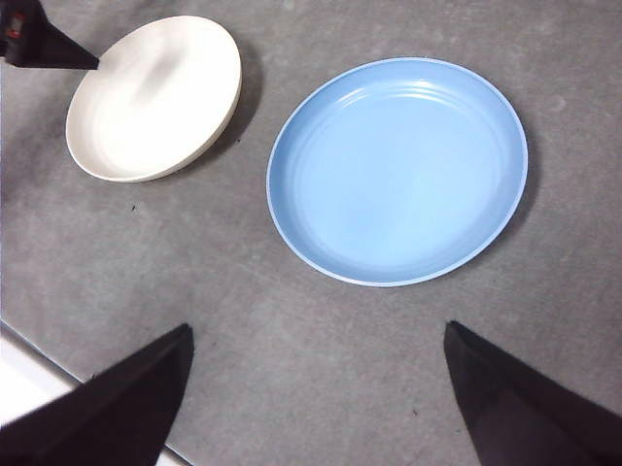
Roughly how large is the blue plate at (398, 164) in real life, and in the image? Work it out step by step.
True size ~ 19.8 cm
Edges: (267, 172), (526, 172)
Size in the image = 526 - 267 = 259 px
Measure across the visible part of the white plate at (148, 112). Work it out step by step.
True size ~ 19.5 cm
Edges: (86, 170), (226, 30)
Size in the image = sqrt((226 - 86)**2 + (170 - 30)**2) = 198 px
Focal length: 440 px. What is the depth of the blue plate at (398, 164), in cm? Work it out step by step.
Depth = focal length * true size / size in the image = 440 * 19.8 / 259 = 33.6 cm
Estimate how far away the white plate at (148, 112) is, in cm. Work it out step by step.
Depth = focal length * true size / size in the image = 440 * 19.5 / 198 = 43.3 cm
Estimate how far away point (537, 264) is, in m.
0.307
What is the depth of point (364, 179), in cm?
36.5
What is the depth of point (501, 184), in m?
0.323
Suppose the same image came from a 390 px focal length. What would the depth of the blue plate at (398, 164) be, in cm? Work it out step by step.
Depth = focal length * true size / size in the image = 390 * 19.8 / 259 = 29.8 cm
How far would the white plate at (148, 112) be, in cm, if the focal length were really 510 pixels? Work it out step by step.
Depth = focal length * true size / size in the image = 510 * 19.5 / 198 = 50.2 cm
